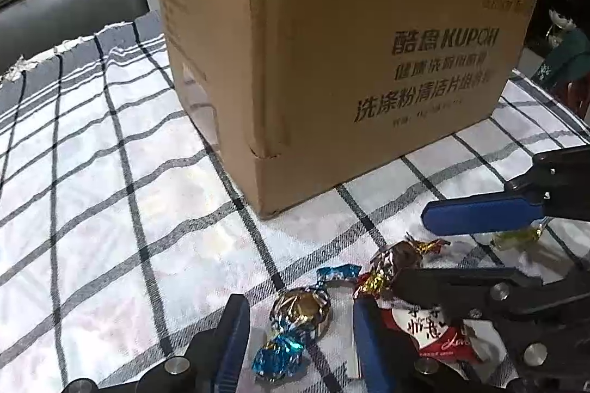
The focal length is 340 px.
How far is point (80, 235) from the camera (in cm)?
16.7
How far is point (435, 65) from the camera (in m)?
0.157
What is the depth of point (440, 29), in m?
0.137
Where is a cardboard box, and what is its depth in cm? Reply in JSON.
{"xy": [333, 36], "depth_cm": 11.1}
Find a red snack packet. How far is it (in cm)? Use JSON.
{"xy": [439, 341], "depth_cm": 12.1}
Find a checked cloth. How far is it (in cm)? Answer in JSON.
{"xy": [82, 234], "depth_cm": 16.8}
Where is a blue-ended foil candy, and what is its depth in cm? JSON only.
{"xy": [300, 315], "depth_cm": 13.0}
